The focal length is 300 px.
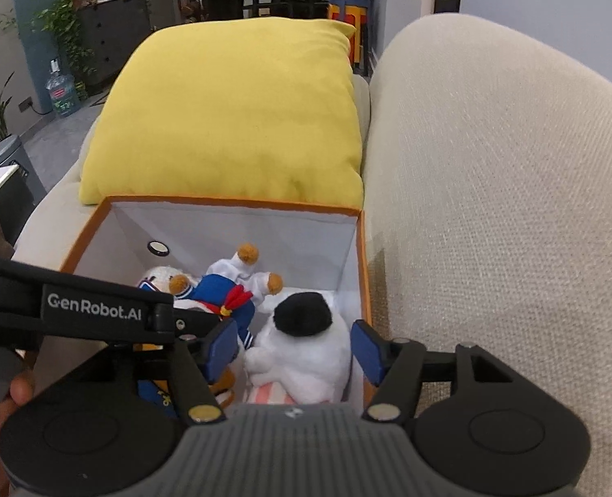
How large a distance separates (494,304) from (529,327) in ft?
0.078

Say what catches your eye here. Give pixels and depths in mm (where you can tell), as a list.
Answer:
- yellow cushion (234, 112): 335 mm
- dark cabinet (113, 39): 2068 mm
- large water bottle (61, 91)
- beige fabric sofa (483, 207): 143 mm

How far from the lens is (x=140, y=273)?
271 millimetres

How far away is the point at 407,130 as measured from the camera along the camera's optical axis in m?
0.267

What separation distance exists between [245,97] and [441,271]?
0.306 metres

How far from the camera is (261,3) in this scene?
6.650ft

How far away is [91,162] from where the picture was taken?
1.201 ft

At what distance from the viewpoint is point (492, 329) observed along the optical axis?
0.367ft

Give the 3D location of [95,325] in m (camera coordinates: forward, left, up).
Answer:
(0.067, 0.058, -0.021)

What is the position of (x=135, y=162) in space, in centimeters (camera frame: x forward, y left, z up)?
(34.6, 22.4, 11.5)

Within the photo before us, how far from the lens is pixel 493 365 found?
0.071m

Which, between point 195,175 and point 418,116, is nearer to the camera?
point 418,116

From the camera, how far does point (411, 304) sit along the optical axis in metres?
0.181

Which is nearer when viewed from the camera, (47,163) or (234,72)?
(234,72)

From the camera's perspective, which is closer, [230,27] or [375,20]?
[230,27]

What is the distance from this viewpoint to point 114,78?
2.302 metres

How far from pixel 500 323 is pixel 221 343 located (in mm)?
114
